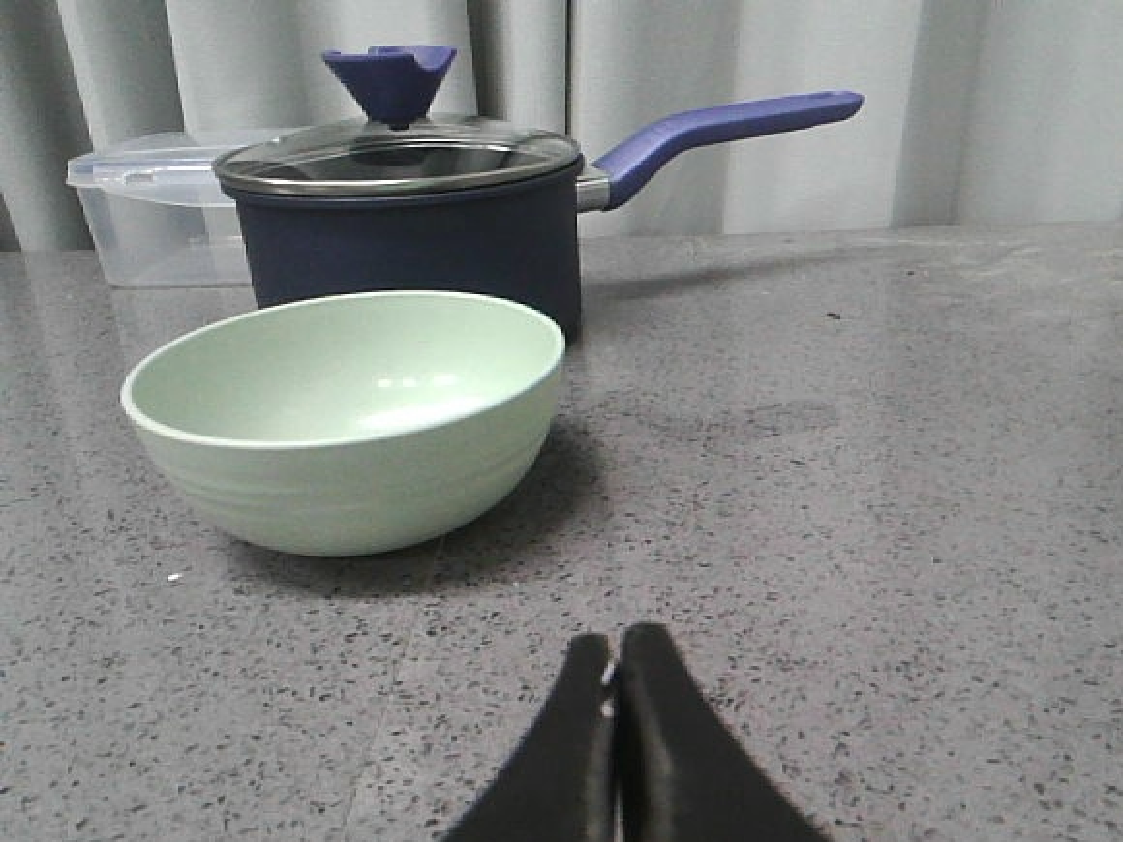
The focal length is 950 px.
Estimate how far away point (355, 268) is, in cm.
40.4
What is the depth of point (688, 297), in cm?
54.0
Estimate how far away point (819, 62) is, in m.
0.631
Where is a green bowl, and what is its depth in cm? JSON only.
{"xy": [349, 417], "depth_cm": 36.0}
